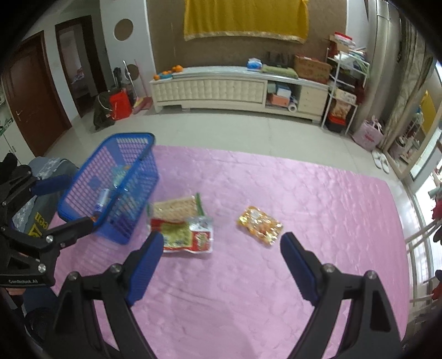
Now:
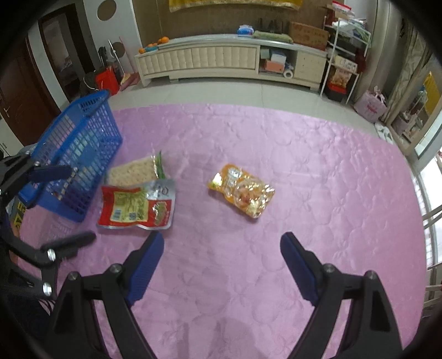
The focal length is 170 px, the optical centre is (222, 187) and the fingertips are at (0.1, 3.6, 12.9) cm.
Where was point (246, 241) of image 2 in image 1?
[264, 260]
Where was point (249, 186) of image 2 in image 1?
[265, 222]
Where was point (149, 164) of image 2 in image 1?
[189, 202]
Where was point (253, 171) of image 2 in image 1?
[268, 211]
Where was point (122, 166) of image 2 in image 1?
[165, 202]
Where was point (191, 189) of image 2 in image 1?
[224, 224]
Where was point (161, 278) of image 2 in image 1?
[203, 287]
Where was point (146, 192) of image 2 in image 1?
[189, 225]
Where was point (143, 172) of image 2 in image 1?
[185, 209]
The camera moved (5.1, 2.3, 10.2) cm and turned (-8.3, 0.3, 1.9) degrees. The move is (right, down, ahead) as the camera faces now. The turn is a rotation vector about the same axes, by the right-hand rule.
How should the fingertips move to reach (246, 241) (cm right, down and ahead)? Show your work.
In image 1: (264, 260)
Lens distortion: too large to triangulate
Estimated depth ≈ 21.4 cm
Right of the camera ≈ 3.2 cm
Down from the camera ≈ 7.1 cm
Offset = (right, down, depth) − fingertips = (3.2, 7.1, 21.4) − (0.1, 3.6, 12.9) = (3.1, 3.5, 8.5) cm
If I closed now, would that point be between the fingertips? no
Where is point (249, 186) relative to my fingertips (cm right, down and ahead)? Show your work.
In image 1: (265, 222)
Lens distortion: too large to triangulate
Estimated depth ≈ 25.2 cm
Right of the camera = (x − centre x) × depth ÷ focal length = (249 − 222) × 25.2 ÷ 170 = 4.0 cm
Down from the camera = (y − centre y) × depth ÷ focal length = (186 − 187) × 25.2 ÷ 170 = -0.1 cm
Offset = (right, down, depth) − fingertips = (4.0, -0.1, 25.2) − (0.1, 3.6, 12.9) = (3.9, -3.7, 12.3) cm
If I closed now, would that point be between the fingertips? no
